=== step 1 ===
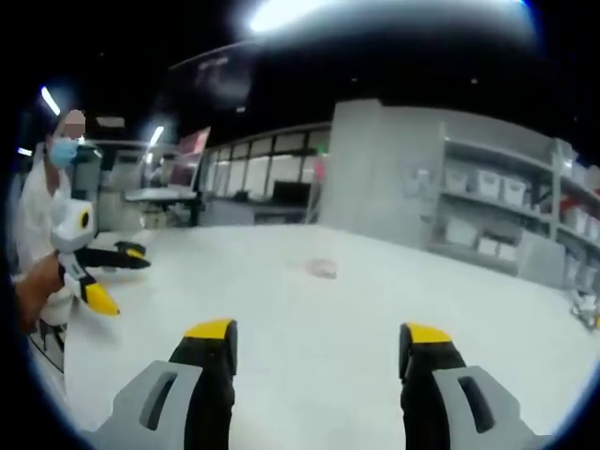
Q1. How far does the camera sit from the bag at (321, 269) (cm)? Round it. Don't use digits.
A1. Forty-five centimetres

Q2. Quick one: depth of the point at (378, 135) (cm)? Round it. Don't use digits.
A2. Two hundred fifty-two centimetres

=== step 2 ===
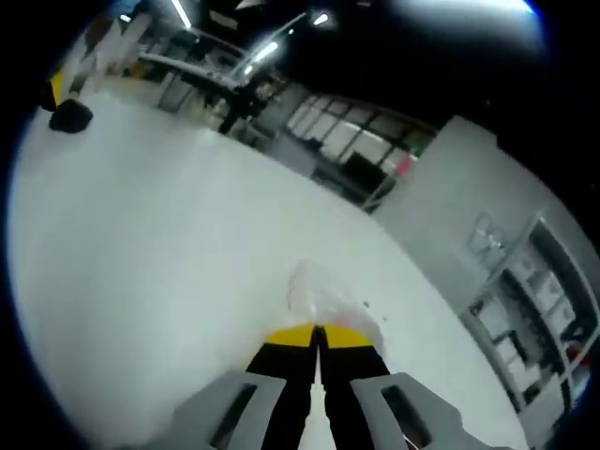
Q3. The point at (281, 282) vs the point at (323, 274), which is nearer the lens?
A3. The point at (281, 282)

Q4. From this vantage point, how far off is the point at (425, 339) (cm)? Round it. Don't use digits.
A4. Twenty-seven centimetres

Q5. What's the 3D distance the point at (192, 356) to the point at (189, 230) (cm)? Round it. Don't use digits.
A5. Eleven centimetres

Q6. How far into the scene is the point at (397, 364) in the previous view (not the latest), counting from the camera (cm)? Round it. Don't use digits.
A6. Eighteen centimetres

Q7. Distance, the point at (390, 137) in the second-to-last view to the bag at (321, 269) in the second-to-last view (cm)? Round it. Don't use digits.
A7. Two hundred seventy centimetres

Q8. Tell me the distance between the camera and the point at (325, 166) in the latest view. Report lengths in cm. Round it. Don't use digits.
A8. Two hundred centimetres

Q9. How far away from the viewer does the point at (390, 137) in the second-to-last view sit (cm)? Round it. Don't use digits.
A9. Two hundred forty-five centimetres

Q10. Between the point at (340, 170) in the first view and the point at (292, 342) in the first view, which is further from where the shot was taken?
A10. The point at (340, 170) in the first view

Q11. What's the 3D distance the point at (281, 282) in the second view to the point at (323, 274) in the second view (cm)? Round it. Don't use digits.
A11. Seven centimetres

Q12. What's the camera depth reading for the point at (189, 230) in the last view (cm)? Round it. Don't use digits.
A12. Fifteen centimetres

